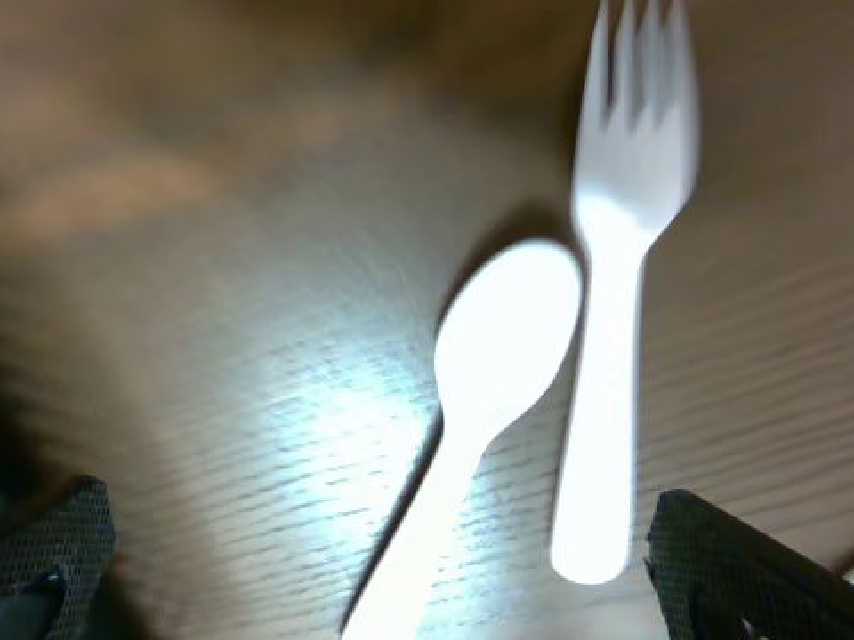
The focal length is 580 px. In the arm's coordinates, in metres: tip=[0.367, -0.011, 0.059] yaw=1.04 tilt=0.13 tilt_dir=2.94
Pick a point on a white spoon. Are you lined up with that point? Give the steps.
White spoon: pixel (513, 312)
Where the gripper would land: (387, 361)
Offset right in the image ~ 0.032 m
Offset up in the image ~ 0.018 m
Image right, in the arm's axes = (cos(yaw), sin(yaw)) = (cos(1.04), sin(1.04)) = (0.506, 0.862)
Image up, in the arm's axes = (-sin(yaw), cos(yaw)) = (-0.862, 0.506)
Move = offset right * image right + offset up * image up = 0.032 * (0.506, 0.862) + 0.018 * (-0.862, 0.506) = (0.001, 0.037) m
Target = tip + move = (0.367, -0.011) + (0.001, 0.037) = (0.368, 0.026) m
Length of the move = sqrt(0.001**2 + 0.037**2) = 0.037 m
Lined up (within 0.02 m)? 0.037 >= 0.02, so no
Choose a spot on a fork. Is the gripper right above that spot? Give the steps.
Fork: pixel (636, 157)
Where the gripper would land: (387, 361)
Offset right in the image ~ 0.060 m
Offset up in the image ~ 0.057 m
Image right, in the arm's axes = (cos(yaw), sin(yaw)) = (cos(1.04), sin(1.04)) = (0.506, 0.862)
Image up, in the arm's axes = (-sin(yaw), cos(yaw)) = (-0.862, 0.506)
Move = offset right * image right + offset up * image up = 0.060 * (0.506, 0.862) + 0.057 * (-0.862, 0.506) = (-0.019, 0.081) m
Target = tip + move = (0.367, -0.011) + (-0.019, 0.081) = (0.348, 0.070) m
Length of the move = sqrt((-0.019)**2 + 0.081**2) = 0.083 m
Lined up (within 0.02 m)? 0.083 >= 0.02, so no
